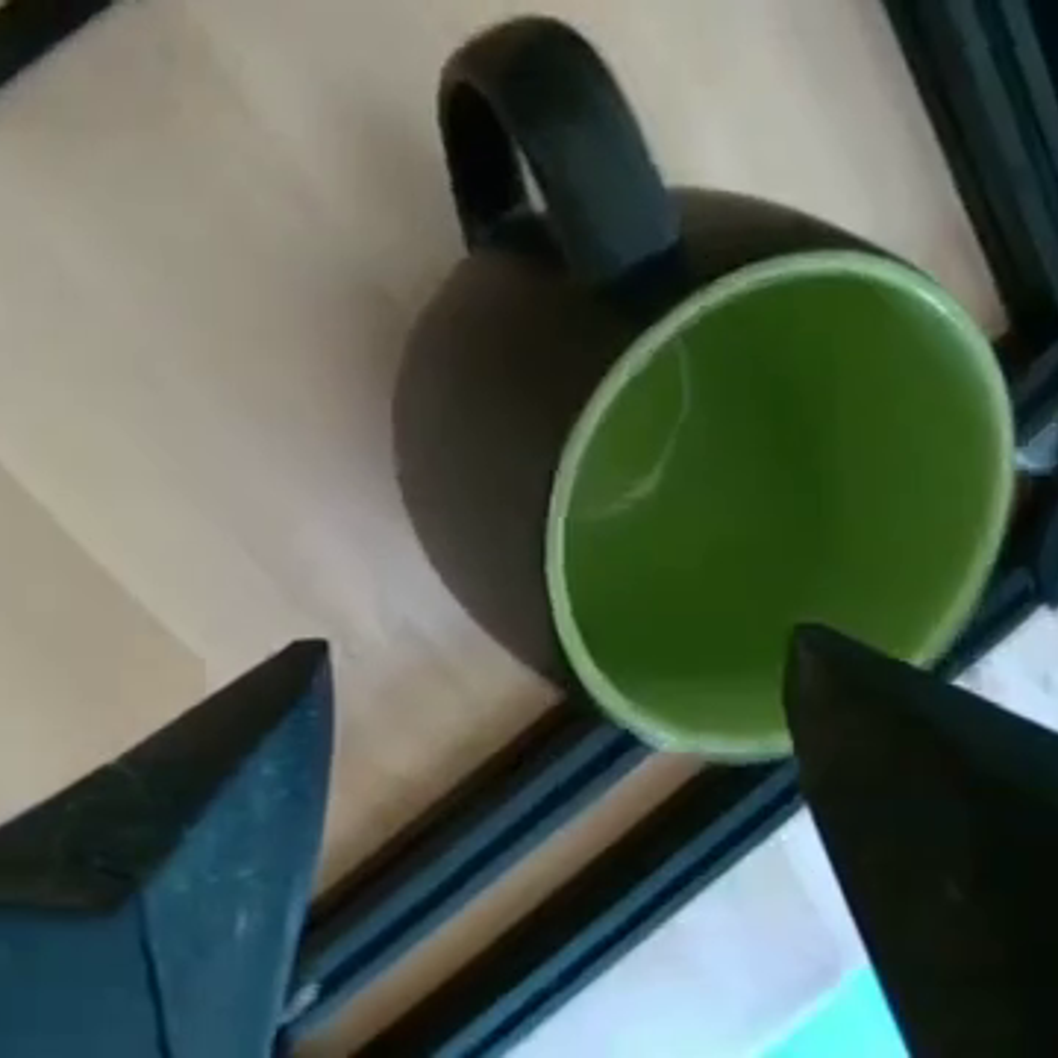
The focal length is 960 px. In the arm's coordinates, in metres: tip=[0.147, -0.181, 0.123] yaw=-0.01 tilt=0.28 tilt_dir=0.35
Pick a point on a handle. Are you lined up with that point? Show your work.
Handle: pixel (533, 104)
Spot straight below the gripper: (436, 551)
Error right in the picture ≈ 0.010 m
Error up in the picture ≈ 0.070 m
Picture right, in the arm's axes = (cos(yaw), sin(yaw)) = (cos(-0.01), sin(-0.01)) = (1.000, -0.010)
Picture up, in the arm's axes = (-sin(yaw), cos(yaw)) = (0.010, 1.000)
Move = error right × picture right + error up × picture up = 0.010 × (1.000, -0.010) + 0.070 × (0.010, 1.000) = (0.011, 0.070) m
New position = tip + move = (0.147, -0.181) + (0.011, 0.070) = (0.158, -0.111) m
Distance to move = √(0.011² + 0.070²) = 0.071 m
Lined up (within 0.02 m)? 0.071 ≥ 0.02, so no
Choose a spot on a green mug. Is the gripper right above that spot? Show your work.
Green mug: pixel (703, 412)
Spot straight below the gripper: (436, 551)
Error right in the picture ≈ 0.069 m
Error up in the picture ≈ 0.018 m
Picture right, in the arm's axes = (cos(yaw), sin(yaw)) = (cos(-0.01), sin(-0.01)) = (1.000, -0.010)
Picture up, in the arm's axes = (-sin(yaw), cos(yaw)) = (0.010, 1.000)
Move = error right × picture right + error up × picture up = 0.069 × (1.000, -0.010) + 0.018 × (0.010, 1.000) = (0.069, 0.017) m
New position = tip + move = (0.147, -0.181) + (0.069, 0.017) = (0.216, -0.164) m
Distance to move = √(0.069² + 0.017²) = 0.071 m
Lined up (within 0.02 m)? 0.071 ≥ 0.02, so no
